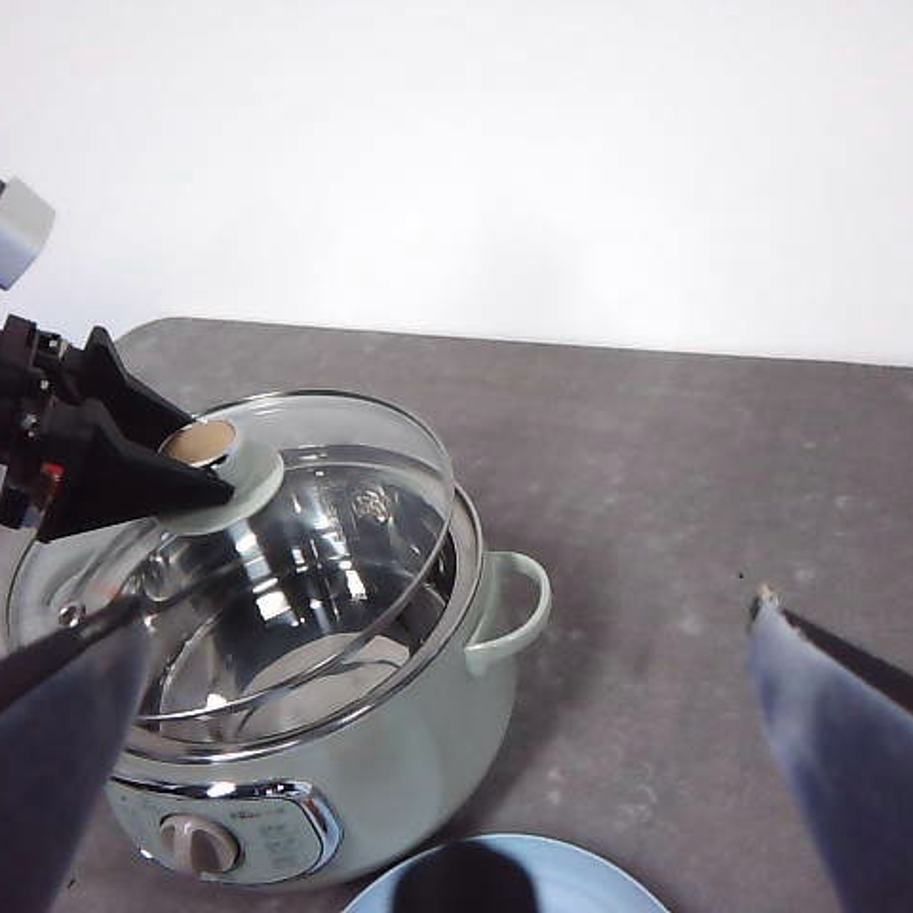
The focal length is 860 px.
[request] Find the offset of the steamer at [400, 744] from the fingertip point, expressed in the gripper frame. Use cm. Count right and down and forward as positive.
[reply] (-2.3, 20.6, 21.7)
[request] Compute the distance from the fingertips to the lid at [324, 552]. Use cm.
[reply] 43.9
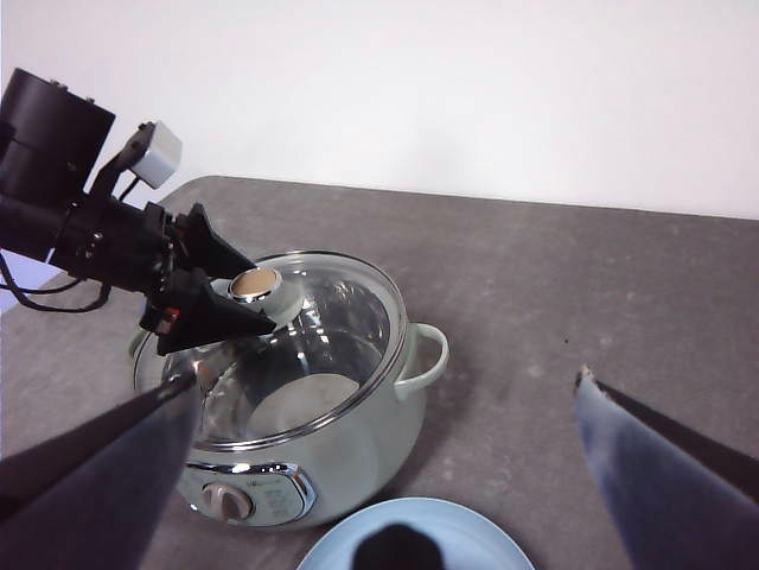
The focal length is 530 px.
[request] Find the offset of the steamer at [356, 447] from the fingertip point, expressed in the gripper frame. Use cm. Positive means right and down and forward.
[reply] (-2.5, 19.6, 22.5)
[request] Compute the distance from the fingertips to the plate at [474, 534]. Use cm.
[reply] 35.1
